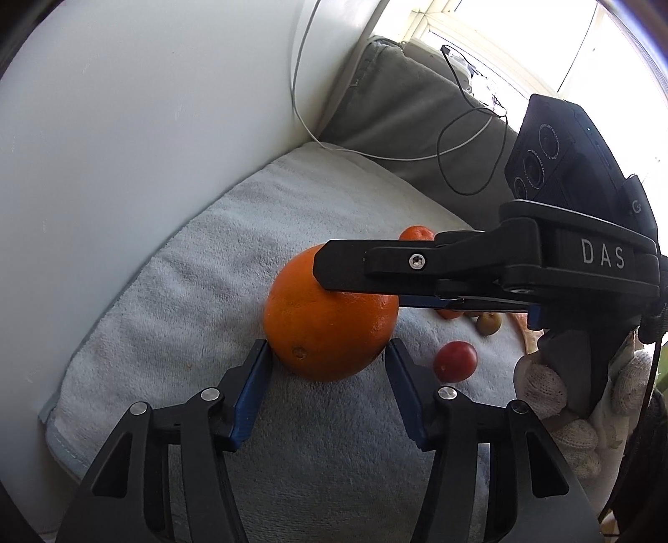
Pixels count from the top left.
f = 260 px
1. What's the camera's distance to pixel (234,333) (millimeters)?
127mm.
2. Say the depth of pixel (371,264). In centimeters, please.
8.0cm.
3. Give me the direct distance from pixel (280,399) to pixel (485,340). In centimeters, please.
19.9cm.
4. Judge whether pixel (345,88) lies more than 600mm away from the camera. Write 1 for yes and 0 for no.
0
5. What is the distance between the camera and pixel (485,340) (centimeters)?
21.0cm.
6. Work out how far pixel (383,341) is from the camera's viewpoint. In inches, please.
4.2in.
